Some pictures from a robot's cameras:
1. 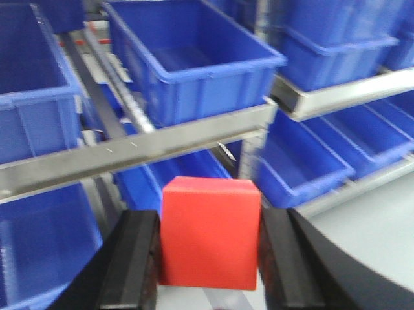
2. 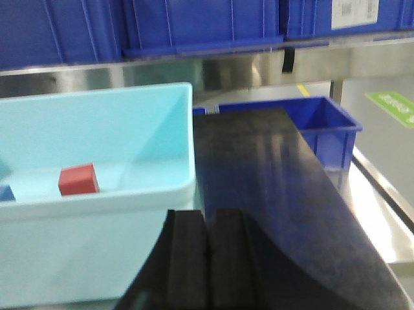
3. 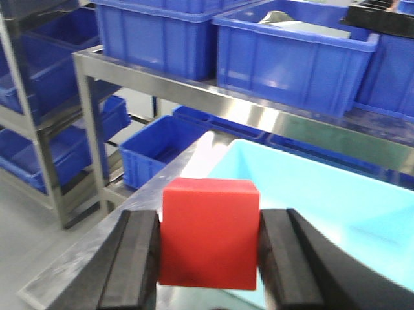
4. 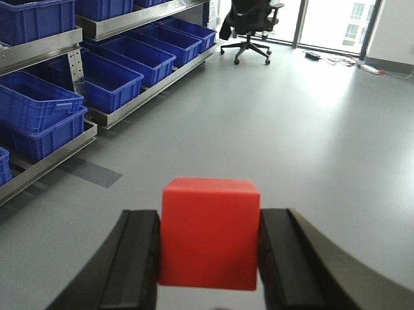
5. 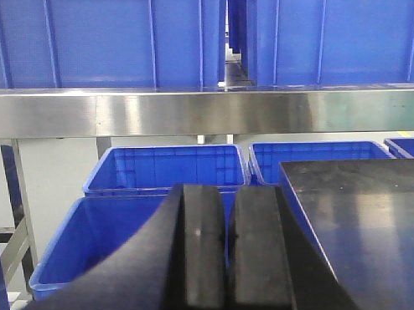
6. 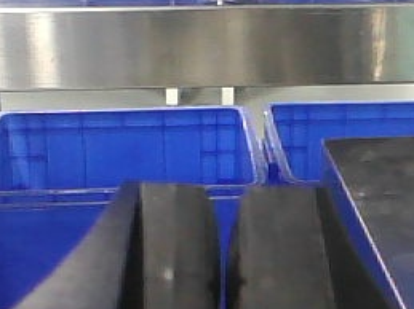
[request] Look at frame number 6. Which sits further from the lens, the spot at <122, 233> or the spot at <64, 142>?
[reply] The spot at <64, 142>.
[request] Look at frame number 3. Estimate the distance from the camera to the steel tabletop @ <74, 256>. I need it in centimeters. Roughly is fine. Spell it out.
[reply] Forty-four centimetres.
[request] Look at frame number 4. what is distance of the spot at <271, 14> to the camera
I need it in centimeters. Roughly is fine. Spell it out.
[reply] Three hundred forty-nine centimetres.
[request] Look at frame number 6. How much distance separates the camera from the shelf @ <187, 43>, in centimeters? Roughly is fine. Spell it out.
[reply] Fifty-five centimetres.
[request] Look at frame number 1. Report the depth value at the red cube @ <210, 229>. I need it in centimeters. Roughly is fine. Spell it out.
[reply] Eleven centimetres.
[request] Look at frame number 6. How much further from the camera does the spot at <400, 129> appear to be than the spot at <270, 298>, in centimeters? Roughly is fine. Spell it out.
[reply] One hundred twenty-six centimetres.
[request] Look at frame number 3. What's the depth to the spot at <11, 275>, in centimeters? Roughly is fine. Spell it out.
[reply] One hundred thirty centimetres.
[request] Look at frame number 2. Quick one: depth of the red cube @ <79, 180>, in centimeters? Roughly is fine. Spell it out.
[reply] Thirty-two centimetres.
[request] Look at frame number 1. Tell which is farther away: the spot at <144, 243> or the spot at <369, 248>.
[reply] The spot at <369, 248>.
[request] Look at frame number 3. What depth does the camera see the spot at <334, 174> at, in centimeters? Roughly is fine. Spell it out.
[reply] Fifty centimetres.
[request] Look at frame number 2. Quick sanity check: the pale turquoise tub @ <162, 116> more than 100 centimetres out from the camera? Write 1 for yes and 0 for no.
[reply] 0
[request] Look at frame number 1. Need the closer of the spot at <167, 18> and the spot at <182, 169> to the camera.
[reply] The spot at <167, 18>.
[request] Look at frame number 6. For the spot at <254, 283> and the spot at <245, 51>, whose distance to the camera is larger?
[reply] The spot at <245, 51>.
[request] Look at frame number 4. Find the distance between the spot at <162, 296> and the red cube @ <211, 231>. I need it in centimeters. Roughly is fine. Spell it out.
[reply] One hundred twenty-three centimetres.
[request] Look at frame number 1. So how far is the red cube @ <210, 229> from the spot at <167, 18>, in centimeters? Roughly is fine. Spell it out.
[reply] One hundred sixteen centimetres.
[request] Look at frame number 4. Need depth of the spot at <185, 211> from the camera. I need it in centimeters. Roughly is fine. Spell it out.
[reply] Eleven centimetres.
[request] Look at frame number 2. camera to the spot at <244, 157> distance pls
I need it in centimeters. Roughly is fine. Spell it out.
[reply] Forty-four centimetres.
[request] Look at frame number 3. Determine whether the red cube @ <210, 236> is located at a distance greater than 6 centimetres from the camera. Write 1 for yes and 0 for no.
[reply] 1
